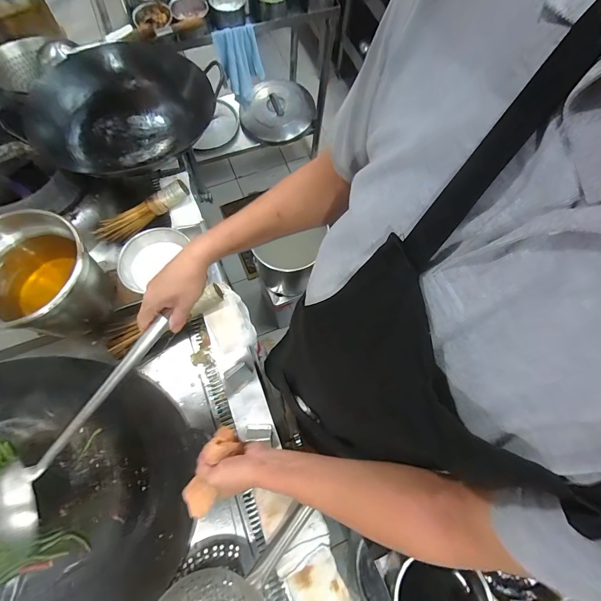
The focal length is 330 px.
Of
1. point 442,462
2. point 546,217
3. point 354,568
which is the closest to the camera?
point 546,217

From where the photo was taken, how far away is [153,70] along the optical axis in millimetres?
862

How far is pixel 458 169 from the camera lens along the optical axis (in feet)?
0.633

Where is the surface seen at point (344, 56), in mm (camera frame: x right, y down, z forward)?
(277, -1541, 2091)

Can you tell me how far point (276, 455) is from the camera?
488mm

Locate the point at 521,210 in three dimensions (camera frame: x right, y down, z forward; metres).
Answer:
(0.109, -0.044, 0.162)

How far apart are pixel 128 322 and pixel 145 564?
471 millimetres

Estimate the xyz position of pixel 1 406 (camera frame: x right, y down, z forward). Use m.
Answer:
(-0.482, 0.171, 0.532)

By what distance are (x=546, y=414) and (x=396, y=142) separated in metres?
0.193

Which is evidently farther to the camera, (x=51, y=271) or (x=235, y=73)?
(x=235, y=73)

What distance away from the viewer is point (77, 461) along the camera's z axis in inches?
23.14

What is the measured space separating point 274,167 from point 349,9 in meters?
0.833

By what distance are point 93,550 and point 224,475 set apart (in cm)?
28.0

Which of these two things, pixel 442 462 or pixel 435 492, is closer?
pixel 442 462

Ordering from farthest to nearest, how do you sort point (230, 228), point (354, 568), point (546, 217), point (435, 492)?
point (354, 568) → point (230, 228) → point (435, 492) → point (546, 217)

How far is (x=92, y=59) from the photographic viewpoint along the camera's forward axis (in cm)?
86.0

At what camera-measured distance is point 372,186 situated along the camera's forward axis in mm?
267

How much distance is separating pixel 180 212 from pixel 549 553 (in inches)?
36.03

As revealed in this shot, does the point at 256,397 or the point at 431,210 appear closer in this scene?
the point at 431,210

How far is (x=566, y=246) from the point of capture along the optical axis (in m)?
0.148

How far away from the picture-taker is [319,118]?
1.590 m

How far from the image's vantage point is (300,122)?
5.331 feet

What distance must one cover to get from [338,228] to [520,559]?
0.305 m
